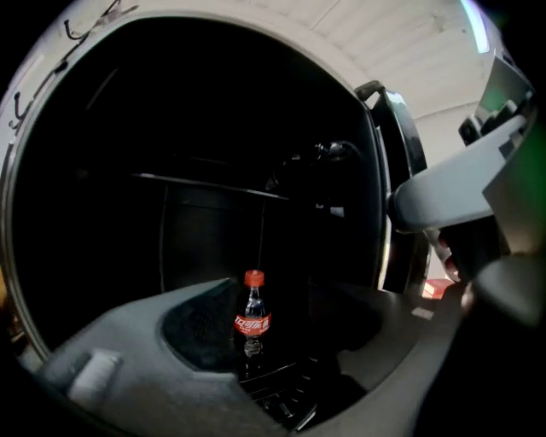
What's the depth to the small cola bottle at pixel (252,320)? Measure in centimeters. About 15.9 cm
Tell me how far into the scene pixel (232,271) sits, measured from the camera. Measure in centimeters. About 35.1 cm
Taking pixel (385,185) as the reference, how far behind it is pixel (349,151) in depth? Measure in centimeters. About 2.3 cm
